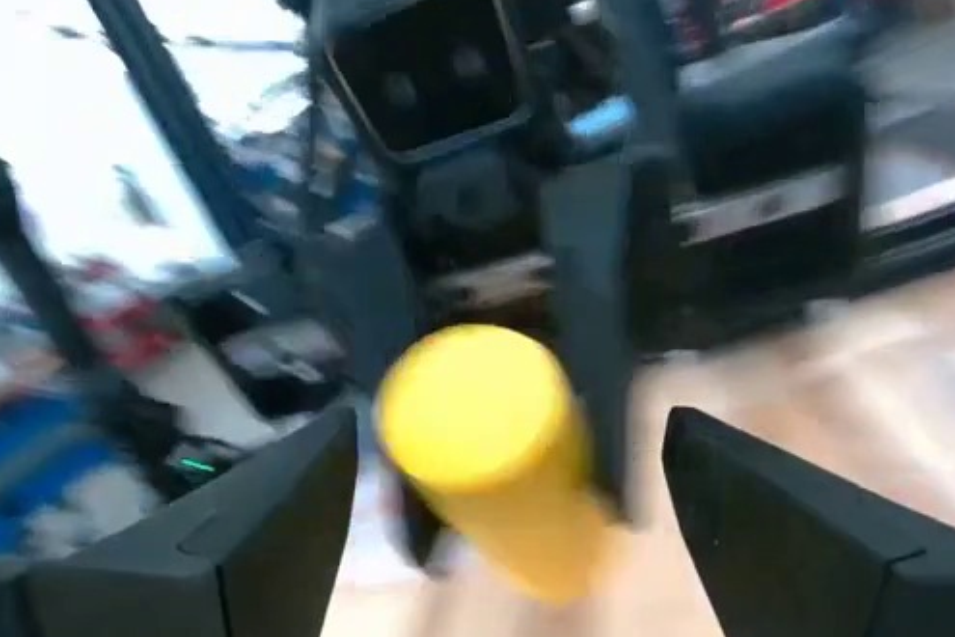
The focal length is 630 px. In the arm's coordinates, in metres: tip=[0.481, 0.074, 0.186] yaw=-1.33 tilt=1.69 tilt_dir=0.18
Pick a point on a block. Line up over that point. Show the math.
Block: at (487, 448)
Where the gripper would land: (516, 439)
Offset right in the image ≈ -0.004 m
Offset up in the image ≈ -0.012 m
Image right, in the arm's axes = (cos(yaw), sin(yaw)) = (cos(-1.33), sin(-1.33)) = (0.238, -0.971)
Image up, in the arm's axes = (-sin(yaw), cos(yaw)) = (0.971, 0.238)
Move = offset right × image right + offset up × image up = -0.004 × (0.238, -0.971) + (-0.012) × (0.971, 0.238) = (-0.013, 0.001) m
New position = tip + move = (0.481, 0.074) + (-0.013, 0.001) = (0.468, 0.075) m
Distance to move = √((-0.013)² + 0.001²) = 0.013 m
Lined up before the move (within 0.02 m)? 0.013 < 0.02, so yes
